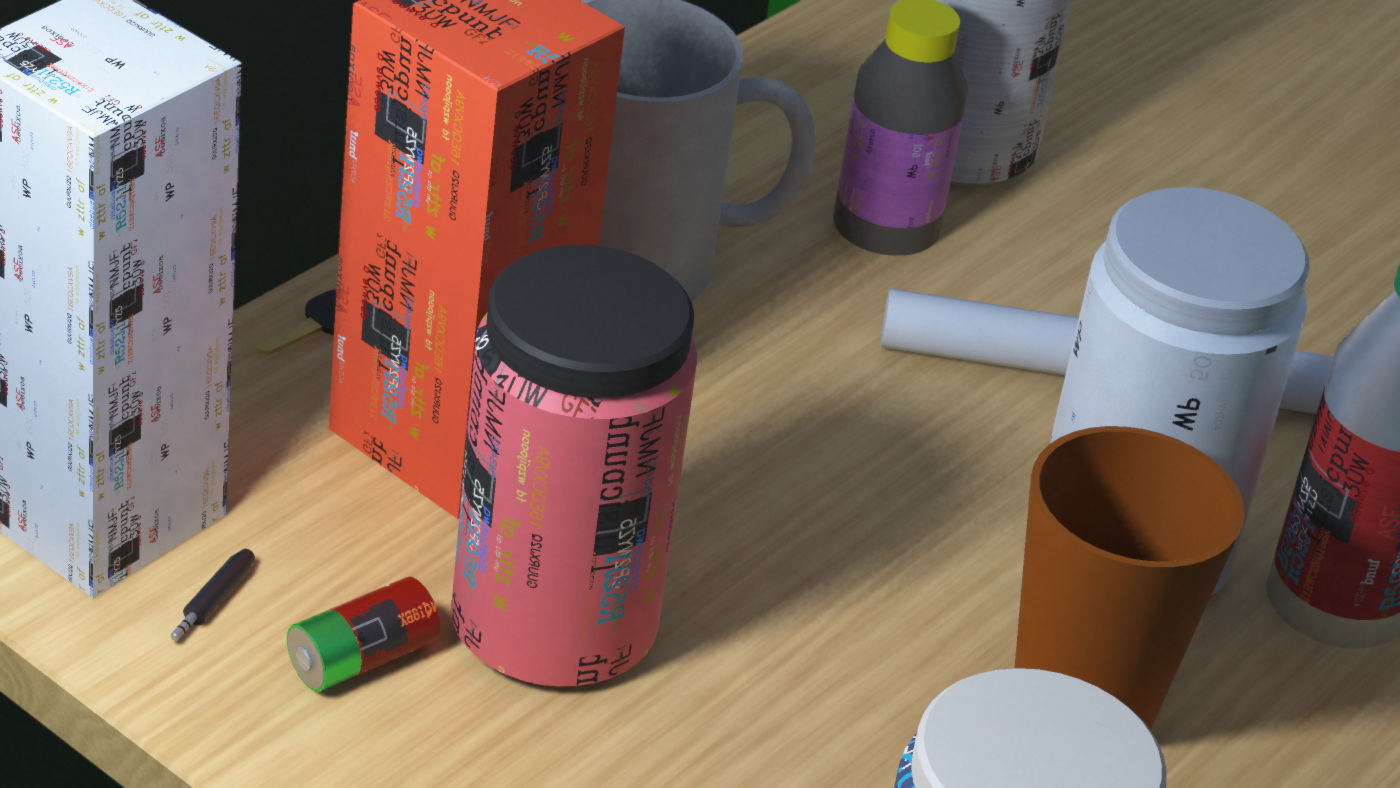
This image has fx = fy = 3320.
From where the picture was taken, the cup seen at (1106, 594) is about 1.16 m away.
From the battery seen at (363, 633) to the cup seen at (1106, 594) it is 0.26 m.
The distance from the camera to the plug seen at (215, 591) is 1.22 m.
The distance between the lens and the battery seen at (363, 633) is 1.19 m.
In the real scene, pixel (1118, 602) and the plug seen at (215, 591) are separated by 0.33 m, point to point.
